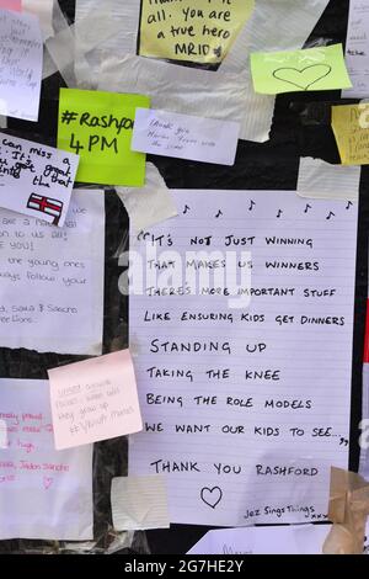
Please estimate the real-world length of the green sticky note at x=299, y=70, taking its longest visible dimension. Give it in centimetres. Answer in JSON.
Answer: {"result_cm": 7.9}
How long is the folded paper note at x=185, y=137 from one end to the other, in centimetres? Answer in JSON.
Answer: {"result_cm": 9.0}
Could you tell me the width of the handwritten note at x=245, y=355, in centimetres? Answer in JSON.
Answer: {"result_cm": 19.7}
